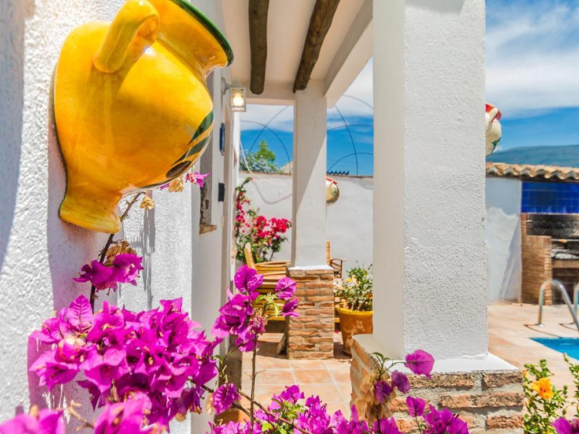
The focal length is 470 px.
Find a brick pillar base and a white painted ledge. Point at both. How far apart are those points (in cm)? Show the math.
Brick pillar base: at (466, 401), depth: about 147.5 cm
White painted ledge: at (443, 363), depth: about 149.9 cm
Gap across the image: about 12.9 cm
Depth gap = 149.9 - 147.5 = 2.4 cm
Distance = sqrt(gap across the image^2 + depth gap^2) = sqrt(12.9^2 + 2.4^2) = 13.1 cm
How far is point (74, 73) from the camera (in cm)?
70.1
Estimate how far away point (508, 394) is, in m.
1.50
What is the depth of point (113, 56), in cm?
67.7
